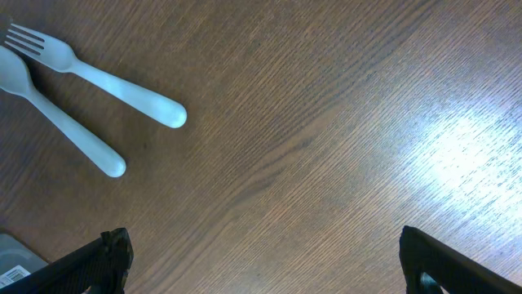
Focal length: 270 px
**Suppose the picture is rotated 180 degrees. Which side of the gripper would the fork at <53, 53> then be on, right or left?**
right

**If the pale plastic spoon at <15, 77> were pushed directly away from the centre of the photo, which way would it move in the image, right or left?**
left

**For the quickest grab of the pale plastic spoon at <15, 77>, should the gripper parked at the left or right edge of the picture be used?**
left

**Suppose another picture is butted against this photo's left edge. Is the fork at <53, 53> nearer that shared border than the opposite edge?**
yes

